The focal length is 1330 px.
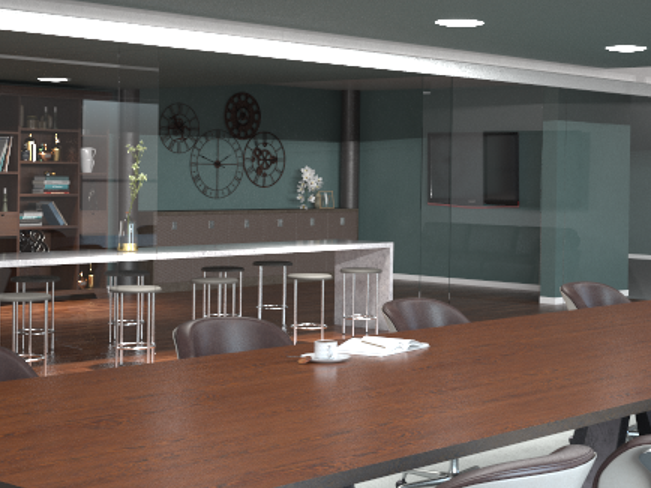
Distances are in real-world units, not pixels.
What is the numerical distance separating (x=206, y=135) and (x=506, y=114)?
20.6 feet

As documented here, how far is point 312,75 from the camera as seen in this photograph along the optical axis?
10.9 metres

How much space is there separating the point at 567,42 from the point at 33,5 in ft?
10.1

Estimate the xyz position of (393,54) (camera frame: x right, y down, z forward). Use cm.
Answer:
(41, -114, 799)

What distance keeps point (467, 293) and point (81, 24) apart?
3.30 metres

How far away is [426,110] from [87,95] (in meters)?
2.49

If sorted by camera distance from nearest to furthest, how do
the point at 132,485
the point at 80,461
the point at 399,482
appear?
the point at 132,485, the point at 80,461, the point at 399,482

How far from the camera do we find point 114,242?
667 centimetres

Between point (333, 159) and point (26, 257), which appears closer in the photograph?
point (26, 257)

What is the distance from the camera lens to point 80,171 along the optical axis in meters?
6.51

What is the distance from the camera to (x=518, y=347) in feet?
13.9

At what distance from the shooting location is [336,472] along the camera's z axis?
2.51 meters

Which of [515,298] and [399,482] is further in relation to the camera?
[515,298]

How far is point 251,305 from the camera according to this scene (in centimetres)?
1256

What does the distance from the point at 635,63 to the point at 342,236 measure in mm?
6986

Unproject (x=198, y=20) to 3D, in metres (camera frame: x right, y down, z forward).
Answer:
(-0.64, -1.14, 6.85)

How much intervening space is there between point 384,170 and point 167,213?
10.1ft

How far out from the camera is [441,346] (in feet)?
14.1

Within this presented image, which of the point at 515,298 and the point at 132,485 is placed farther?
the point at 515,298

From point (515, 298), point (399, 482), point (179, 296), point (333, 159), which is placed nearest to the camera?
point (399, 482)

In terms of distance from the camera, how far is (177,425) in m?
2.98

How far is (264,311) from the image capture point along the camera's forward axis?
1203cm

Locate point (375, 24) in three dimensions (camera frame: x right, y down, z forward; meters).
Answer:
(0.26, -1.15, 6.96)
